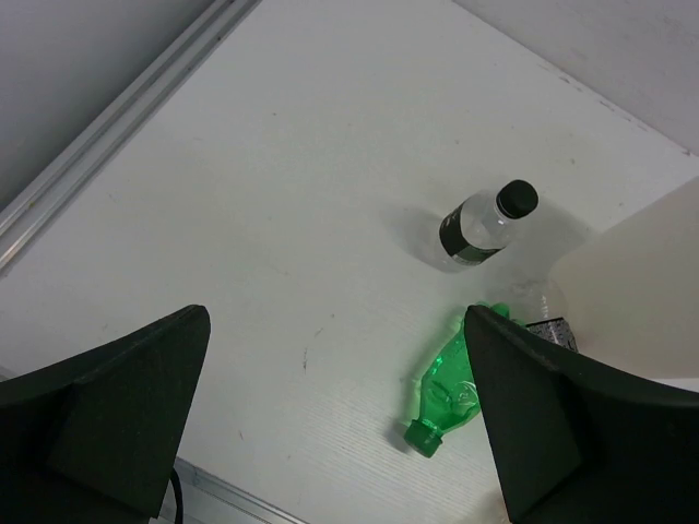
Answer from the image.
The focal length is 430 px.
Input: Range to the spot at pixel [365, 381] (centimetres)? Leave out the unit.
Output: 40.6
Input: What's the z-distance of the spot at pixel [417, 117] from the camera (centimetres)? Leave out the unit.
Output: 53.7
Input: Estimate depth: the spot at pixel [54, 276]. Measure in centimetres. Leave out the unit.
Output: 36.8
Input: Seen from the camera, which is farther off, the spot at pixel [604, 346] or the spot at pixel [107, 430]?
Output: spot at pixel [604, 346]
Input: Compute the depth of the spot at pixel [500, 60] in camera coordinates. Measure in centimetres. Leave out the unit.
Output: 61.7
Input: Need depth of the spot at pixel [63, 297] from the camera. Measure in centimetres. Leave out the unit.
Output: 36.4
